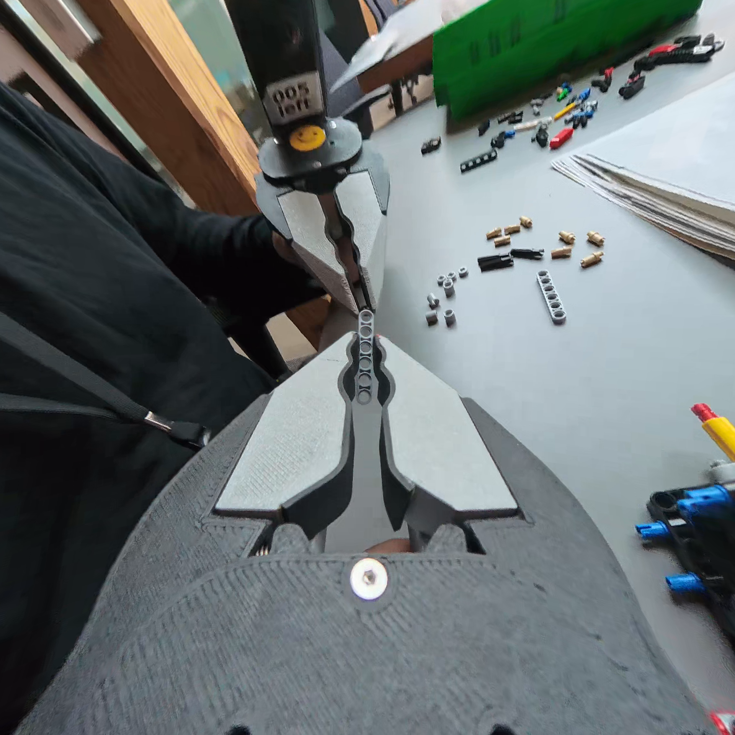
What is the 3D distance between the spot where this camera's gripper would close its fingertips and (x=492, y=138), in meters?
0.352

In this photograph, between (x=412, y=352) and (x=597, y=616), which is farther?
(x=412, y=352)

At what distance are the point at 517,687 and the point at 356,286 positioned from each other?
29.0cm

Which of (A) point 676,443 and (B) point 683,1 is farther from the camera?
(B) point 683,1

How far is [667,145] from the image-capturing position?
23.4 cm

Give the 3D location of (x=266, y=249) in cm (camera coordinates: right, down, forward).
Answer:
(-11.1, -12.9, 33.7)

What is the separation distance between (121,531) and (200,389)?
107 mm

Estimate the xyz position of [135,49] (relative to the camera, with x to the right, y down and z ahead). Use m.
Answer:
(-0.463, -0.633, 0.614)

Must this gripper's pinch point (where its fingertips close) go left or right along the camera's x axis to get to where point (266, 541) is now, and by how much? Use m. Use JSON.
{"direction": "left", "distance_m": 0.019}

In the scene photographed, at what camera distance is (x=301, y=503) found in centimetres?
6.5

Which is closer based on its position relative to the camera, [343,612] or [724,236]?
[343,612]

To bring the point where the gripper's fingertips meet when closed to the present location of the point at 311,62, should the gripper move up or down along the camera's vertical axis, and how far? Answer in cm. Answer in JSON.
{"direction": "up", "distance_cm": 17.0}

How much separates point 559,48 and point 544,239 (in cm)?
33.8

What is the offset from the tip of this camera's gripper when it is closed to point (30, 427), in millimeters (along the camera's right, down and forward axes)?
(-183, 47, 15)

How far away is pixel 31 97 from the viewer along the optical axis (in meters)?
0.473

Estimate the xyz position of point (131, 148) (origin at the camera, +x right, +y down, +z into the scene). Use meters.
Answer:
(-0.418, -0.387, 0.546)

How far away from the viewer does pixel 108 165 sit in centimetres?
30.1

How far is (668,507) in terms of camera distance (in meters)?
0.116

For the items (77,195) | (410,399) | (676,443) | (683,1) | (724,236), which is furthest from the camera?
(683,1)

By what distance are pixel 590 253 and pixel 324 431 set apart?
8.88 inches

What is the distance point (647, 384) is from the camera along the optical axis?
0.482 feet

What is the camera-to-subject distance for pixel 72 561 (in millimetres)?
171

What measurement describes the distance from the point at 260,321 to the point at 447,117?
432 millimetres

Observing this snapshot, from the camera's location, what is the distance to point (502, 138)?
344 millimetres

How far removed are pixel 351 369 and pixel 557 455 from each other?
10.9 centimetres

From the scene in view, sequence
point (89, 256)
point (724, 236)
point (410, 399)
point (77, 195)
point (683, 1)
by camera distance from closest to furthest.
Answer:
point (410, 399)
point (724, 236)
point (89, 256)
point (77, 195)
point (683, 1)

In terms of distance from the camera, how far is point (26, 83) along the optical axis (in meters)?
0.465
